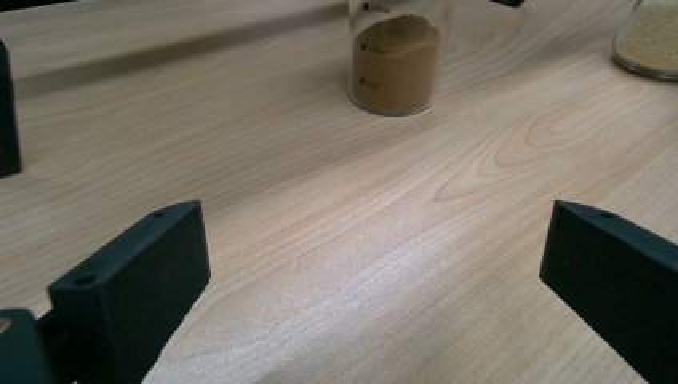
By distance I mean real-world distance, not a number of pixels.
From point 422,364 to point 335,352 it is 0.038 metres.
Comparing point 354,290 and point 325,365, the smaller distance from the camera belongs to point 325,365.
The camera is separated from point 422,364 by 0.147 metres.
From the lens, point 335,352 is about 0.152 metres away.
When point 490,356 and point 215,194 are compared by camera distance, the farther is point 215,194.
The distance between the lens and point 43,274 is 0.185 metres.
